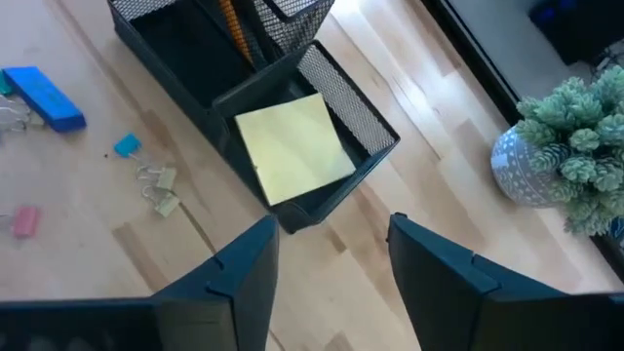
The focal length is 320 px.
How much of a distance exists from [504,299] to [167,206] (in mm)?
213

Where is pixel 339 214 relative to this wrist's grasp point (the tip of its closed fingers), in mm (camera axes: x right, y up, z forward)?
(14, -15, 159)

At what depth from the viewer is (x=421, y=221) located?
0.297 metres

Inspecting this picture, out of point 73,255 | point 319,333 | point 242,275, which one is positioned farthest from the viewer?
point 319,333

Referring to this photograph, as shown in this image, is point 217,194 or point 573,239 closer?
point 217,194

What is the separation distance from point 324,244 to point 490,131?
0.253m

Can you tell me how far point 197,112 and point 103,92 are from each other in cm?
6.9

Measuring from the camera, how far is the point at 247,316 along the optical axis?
65mm

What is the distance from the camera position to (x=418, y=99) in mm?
340

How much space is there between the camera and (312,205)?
0.258m

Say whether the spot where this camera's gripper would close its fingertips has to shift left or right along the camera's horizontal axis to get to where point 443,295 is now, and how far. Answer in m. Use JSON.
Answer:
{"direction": "right", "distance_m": 0.020}

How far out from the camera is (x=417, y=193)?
30.5cm

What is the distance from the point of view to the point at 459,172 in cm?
33.3

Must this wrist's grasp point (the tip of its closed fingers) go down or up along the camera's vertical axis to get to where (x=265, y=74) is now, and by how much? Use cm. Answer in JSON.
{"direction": "up", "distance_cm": 9.1}

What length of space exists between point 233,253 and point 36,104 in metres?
0.206

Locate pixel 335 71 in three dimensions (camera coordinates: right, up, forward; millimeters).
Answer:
(20, 82, 253)

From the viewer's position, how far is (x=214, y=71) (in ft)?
0.850

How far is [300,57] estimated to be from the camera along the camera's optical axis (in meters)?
0.258

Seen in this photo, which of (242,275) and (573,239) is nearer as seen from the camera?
(242,275)

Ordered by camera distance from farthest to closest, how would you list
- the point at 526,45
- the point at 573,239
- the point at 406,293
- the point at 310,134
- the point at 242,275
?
1. the point at 526,45
2. the point at 573,239
3. the point at 310,134
4. the point at 406,293
5. the point at 242,275

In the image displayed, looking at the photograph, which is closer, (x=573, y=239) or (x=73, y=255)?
(x=73, y=255)

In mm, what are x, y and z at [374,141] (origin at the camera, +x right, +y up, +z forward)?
(55, 28, 273)

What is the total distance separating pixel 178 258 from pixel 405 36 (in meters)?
0.326

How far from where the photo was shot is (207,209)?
0.231 m

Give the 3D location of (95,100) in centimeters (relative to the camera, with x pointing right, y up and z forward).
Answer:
(-15.3, 5.3, 22.4)

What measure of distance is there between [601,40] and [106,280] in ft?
9.315

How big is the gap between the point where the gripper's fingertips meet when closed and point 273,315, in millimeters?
149
